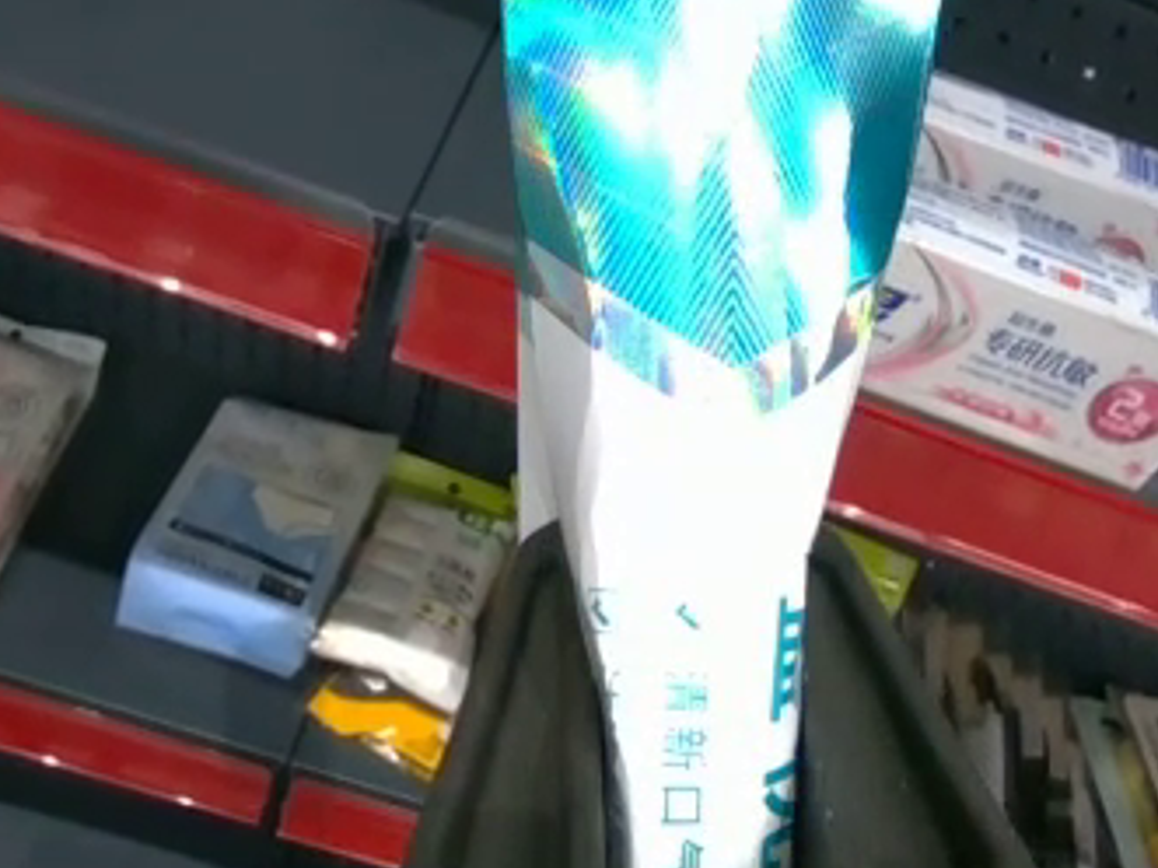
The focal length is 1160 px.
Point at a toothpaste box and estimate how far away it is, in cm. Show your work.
Position in the image: (1054, 348)
Edges: (1024, 446), (1094, 252)
Span in the image = sqrt((1094 - 1024)^2 + (446 - 252)^2) = 206 px
Physical span ≈ 6.7 cm
Depth = focal length * physical span / span in the image = 1160 * 6.7 / 206 = 37.7 cm
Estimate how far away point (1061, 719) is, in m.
0.868
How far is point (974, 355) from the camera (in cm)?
38.3
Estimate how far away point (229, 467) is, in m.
0.788
